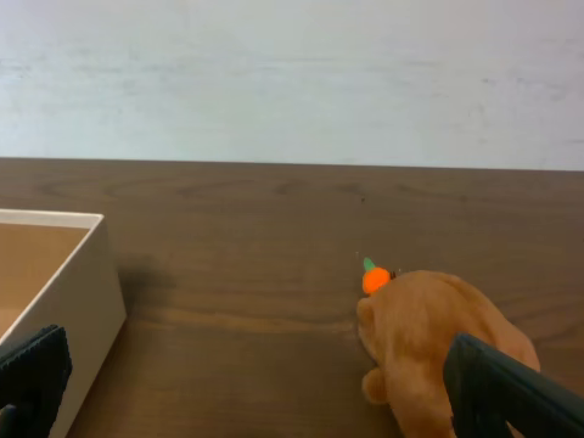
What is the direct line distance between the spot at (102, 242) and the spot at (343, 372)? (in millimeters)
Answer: 200 mm
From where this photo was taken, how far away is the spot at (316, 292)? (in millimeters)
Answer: 368 mm
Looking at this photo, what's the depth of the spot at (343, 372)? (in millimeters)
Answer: 295 mm
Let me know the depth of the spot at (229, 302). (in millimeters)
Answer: 349 mm
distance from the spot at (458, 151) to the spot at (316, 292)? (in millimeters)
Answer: 366 mm
